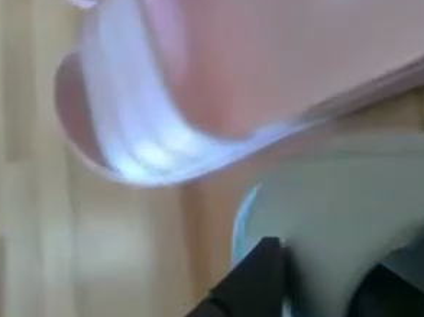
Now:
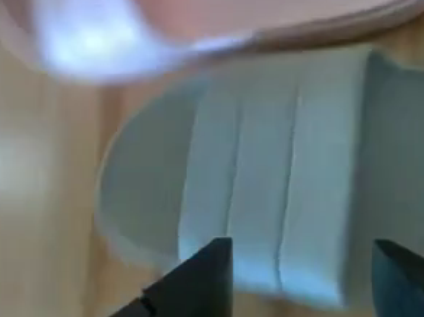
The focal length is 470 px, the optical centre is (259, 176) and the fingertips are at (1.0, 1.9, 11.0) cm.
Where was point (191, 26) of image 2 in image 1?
[243, 118]
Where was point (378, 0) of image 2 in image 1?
out of view
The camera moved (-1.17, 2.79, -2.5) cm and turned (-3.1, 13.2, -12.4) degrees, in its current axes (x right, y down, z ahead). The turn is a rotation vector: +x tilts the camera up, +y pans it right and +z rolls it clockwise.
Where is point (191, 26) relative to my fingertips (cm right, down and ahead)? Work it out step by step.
In image 1: (243, 118)
Lens distortion: small
Corrected for the turn = (243, 118) rotated by (3.1, -13.2, 12.4) degrees = (148, 76)
Shift in y = 76 - 26 = 50 px
Pixels from centre = 76 - 176 = -100 px
Depth = (focal length × move down - pixels from centre × move ahead) / shift = (470 × 2.79 - (-100) × (-2.5)) / 50 = (1311.3 - 250) / 50 = 1061.3 / 50 = 21.2 cm
Right of the camera = (x - centre x) × depth / focal length = (191 - 259) × 21.2 / 470 = -3.1 cm
Down from the camera = (y - centre y) × depth / focal length = (26 - 176) × 21.2 / 470 = -6.8 cm
From the fingertips = (right, down, depth) - fingertips = (-3.1, -6.8, 21.2) - (1.0, 1.9, 11.0) = (-4.1, -8.7, 10.2) cm
Between the fingers? no
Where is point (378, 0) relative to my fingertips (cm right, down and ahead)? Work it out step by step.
In image 1: out of view, so can't triangulate
Estimated depth ≈ 19.7 cm
Right of the camera = (x - centre x) × depth / focal length = (378 - 259) × 19.7 / 470 = 5.0 cm
Down from the camera = (y - centre y) × depth / focal length = (0 - 176) × 19.7 / 470 = -7.4 cm
From the fingertips = (right, down, depth) - fingertips = (5.0, -7.4, 19.7) - (1.0, 1.9, 11.0) = (4.0, -9.3, 8.7) cm
Between the fingers? no
